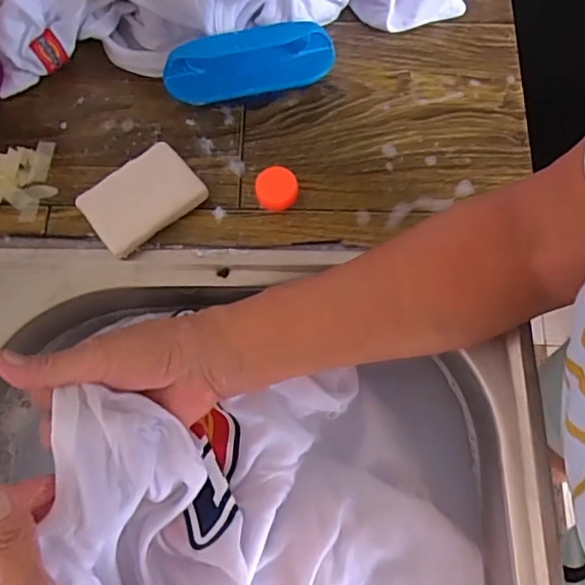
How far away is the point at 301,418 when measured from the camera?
40.8cm

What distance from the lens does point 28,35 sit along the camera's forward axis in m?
0.420

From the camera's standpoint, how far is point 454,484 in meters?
0.395

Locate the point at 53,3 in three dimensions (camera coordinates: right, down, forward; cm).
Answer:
(-18.5, -22.3, 42.2)

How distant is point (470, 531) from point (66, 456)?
25.7 cm

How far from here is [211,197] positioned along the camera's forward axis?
0.412 meters

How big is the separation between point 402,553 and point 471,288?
0.588 ft

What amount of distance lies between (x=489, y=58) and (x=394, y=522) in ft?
1.188

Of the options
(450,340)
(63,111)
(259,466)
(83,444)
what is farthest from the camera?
(63,111)

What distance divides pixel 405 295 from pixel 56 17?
1.124 ft

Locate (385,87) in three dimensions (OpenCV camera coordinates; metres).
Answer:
(0.075, -0.164, 0.439)

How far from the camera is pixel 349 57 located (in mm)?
447

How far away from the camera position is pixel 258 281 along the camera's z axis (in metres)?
0.401

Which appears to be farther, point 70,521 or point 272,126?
point 272,126

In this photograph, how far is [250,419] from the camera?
39.4cm

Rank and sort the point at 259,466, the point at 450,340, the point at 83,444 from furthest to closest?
the point at 259,466 > the point at 450,340 > the point at 83,444

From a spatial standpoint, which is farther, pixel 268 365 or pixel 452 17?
pixel 452 17

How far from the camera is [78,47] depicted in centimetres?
45.0

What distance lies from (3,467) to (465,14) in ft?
1.630

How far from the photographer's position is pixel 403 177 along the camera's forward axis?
1.358 feet

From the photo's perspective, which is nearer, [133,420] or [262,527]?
[133,420]

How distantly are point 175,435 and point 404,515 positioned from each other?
163 millimetres

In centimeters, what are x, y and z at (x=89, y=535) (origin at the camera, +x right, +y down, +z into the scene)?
(-11.6, 13.9, 33.9)
